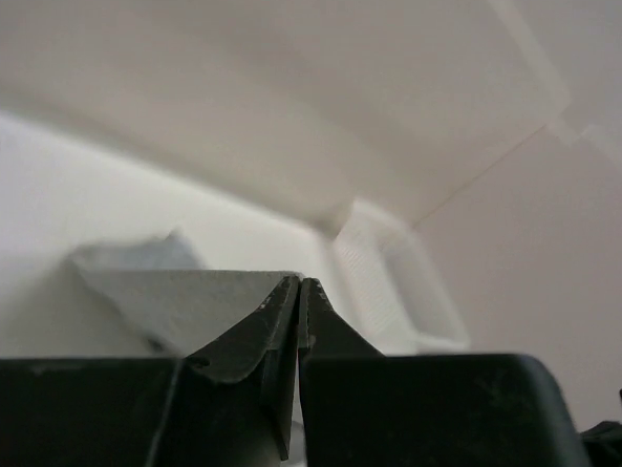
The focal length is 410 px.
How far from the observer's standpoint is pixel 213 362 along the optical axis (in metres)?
0.074

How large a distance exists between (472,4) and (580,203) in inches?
17.43

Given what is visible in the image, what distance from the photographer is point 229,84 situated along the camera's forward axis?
24.67 inches

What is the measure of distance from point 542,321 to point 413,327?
0.274 m

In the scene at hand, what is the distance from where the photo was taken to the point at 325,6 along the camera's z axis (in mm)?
574

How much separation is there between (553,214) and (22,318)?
0.908 meters

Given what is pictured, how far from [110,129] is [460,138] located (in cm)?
65.5

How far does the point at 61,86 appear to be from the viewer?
57.0cm

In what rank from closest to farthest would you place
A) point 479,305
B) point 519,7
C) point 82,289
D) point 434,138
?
point 82,289, point 519,7, point 434,138, point 479,305

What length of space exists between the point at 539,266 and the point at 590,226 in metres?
0.117

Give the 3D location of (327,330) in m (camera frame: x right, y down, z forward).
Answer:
(0.004, 0.022, 0.093)

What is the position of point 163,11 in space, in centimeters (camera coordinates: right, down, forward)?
(-19.0, -28.6, 52.8)

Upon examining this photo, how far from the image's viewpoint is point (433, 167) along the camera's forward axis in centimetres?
89.4

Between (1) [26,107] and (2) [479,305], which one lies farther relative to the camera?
(2) [479,305]

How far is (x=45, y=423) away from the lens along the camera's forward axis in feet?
0.101

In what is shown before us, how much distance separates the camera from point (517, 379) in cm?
3.3

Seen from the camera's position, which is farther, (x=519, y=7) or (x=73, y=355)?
(x=519, y=7)

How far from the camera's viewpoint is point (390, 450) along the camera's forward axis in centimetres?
2.9

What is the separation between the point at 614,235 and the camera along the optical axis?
0.745m

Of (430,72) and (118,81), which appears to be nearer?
(118,81)

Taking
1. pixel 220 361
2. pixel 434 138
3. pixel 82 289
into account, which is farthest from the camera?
pixel 434 138

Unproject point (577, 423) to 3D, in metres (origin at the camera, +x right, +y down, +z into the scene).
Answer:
(0.472, 0.336, 0.707)

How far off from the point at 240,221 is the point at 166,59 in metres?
0.325
